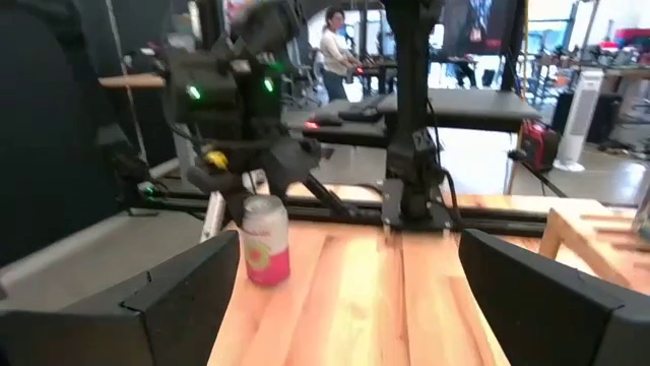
(1) The spot at x=338, y=113 — depth (meters)?
Solution: Around 1.20 m
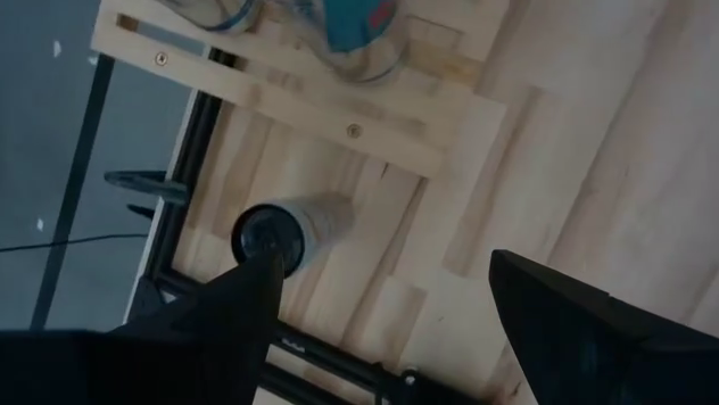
(2) The spot at x=39, y=100 — depth (meters)?
Solution: Around 1.33 m
